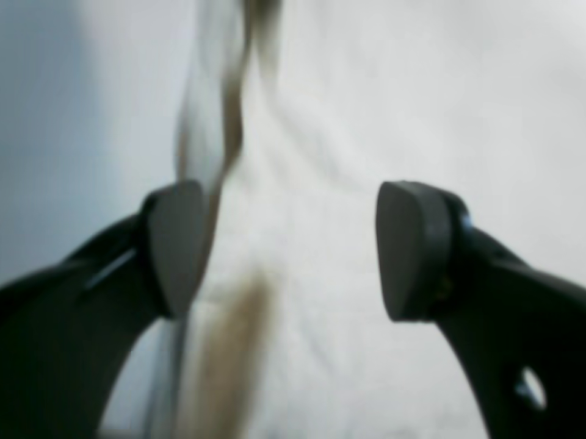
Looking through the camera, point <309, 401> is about 17.6 centimetres away.
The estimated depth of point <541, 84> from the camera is 23.9 centimetres.
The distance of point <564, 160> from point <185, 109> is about 26.8 centimetres.
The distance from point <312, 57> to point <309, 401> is 18.5 centimetres.
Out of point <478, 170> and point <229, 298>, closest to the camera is point <229, 298>.
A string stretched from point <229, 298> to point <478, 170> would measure 17.6 centimetres.
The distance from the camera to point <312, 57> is 17.8 centimetres.
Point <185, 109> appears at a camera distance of 15.7 centimetres.
